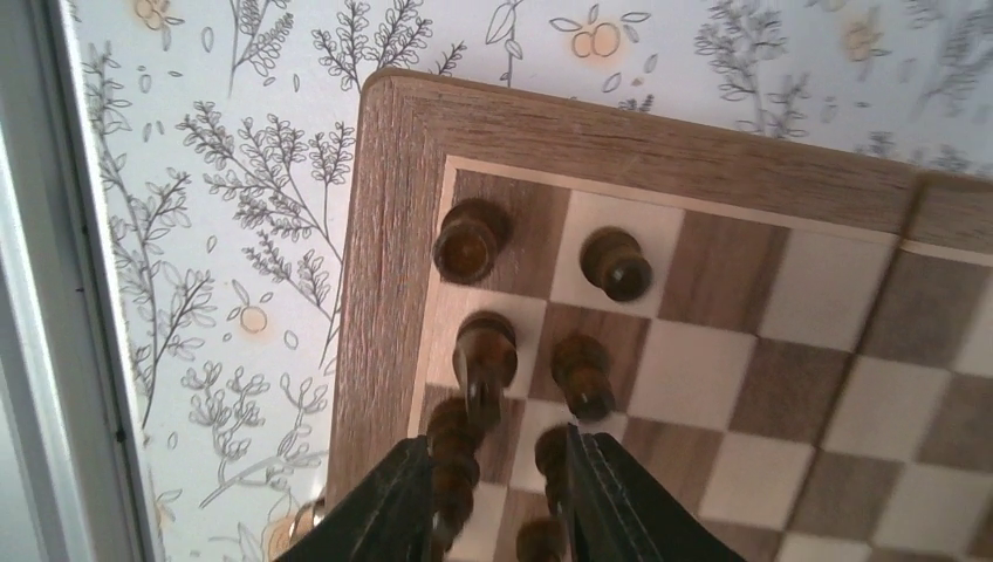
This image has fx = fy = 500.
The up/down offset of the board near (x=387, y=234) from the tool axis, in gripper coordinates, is 2.6 cm up.
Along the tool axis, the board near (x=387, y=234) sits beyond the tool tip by 5.5 cm.
